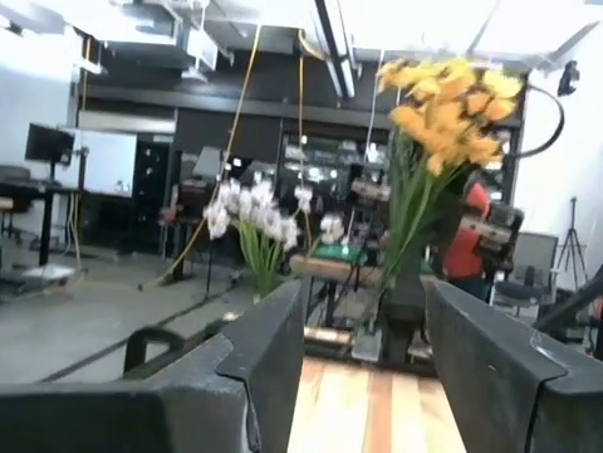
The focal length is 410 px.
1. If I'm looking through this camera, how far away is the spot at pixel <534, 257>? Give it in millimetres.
4326 mm
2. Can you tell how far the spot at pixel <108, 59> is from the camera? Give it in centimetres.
590.4 cm
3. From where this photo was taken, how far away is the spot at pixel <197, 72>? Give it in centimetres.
575.3 cm
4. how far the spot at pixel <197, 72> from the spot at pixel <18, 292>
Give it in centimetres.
349.7 cm
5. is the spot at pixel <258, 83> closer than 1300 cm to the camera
yes
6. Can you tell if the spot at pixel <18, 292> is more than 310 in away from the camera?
no
